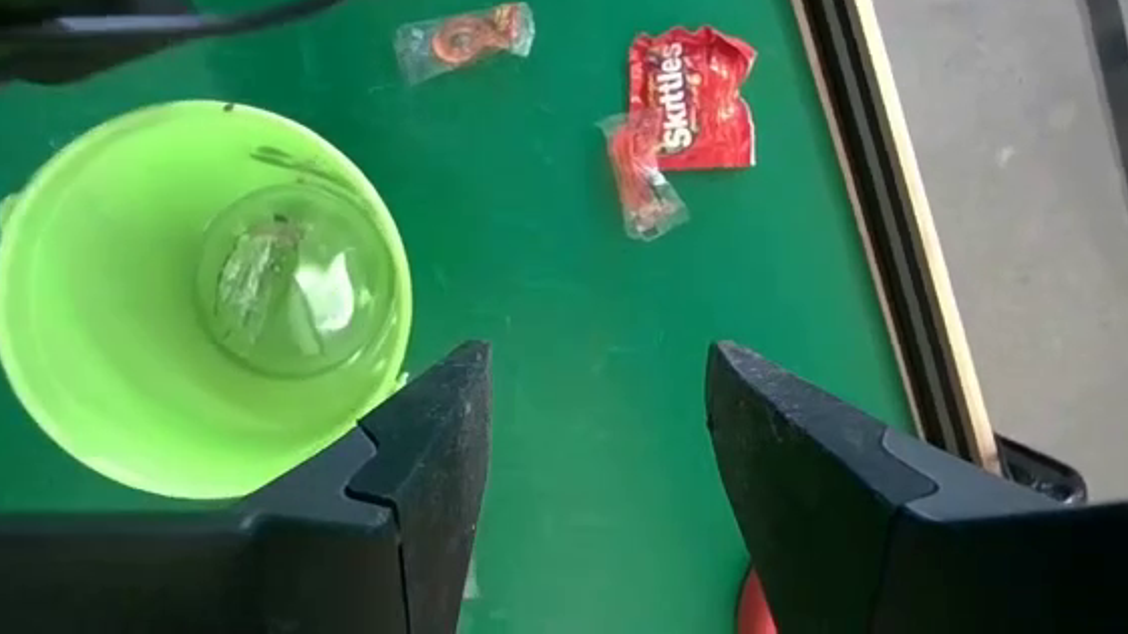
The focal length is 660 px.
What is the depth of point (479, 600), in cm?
36.9
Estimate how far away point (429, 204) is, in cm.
35.8
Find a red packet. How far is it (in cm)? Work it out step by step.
Position in the image: (688, 67)
Opposite edges: (692, 33), (692, 168)
Apparent size = 168 - 33 = 135 px
True size ≈ 7.4 cm
Distance from the camera = focal length × true size / apparent size = 660 × 7.4 / 135 = 36.2 cm
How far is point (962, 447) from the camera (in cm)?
38.7
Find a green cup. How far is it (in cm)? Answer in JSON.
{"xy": [169, 415], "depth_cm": 28.5}
